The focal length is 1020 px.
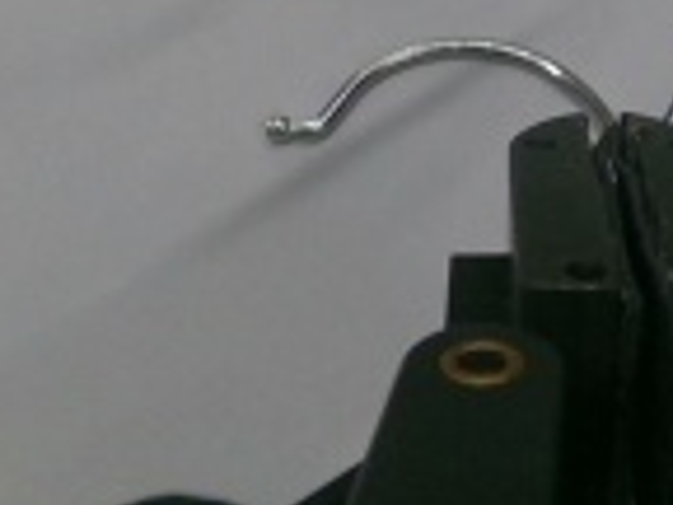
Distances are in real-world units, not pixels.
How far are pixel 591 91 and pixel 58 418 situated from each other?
0.288ft

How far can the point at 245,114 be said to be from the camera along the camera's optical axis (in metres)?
0.15

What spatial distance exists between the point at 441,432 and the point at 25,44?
0.12 metres

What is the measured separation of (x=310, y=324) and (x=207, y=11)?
0.06 metres

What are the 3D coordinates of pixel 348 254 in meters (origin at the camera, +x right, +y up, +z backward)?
(0.002, 0.000, -0.144)

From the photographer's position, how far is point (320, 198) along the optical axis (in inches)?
5.81

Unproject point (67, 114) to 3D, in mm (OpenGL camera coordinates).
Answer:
(-39, 21, -156)

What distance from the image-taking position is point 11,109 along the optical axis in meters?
0.16

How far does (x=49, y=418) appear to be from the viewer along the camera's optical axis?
0.449ft

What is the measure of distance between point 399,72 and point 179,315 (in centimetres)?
4.9

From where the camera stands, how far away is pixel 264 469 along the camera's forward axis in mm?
132

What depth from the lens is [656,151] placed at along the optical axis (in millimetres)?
92

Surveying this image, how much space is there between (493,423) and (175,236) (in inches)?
3.48

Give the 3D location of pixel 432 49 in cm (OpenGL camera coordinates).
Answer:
(1.5, 3.2, -15.7)

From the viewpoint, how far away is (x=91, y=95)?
15.7 cm

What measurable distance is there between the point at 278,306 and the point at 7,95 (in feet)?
0.17

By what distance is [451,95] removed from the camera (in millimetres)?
154

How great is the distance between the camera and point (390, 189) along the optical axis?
0.15 metres
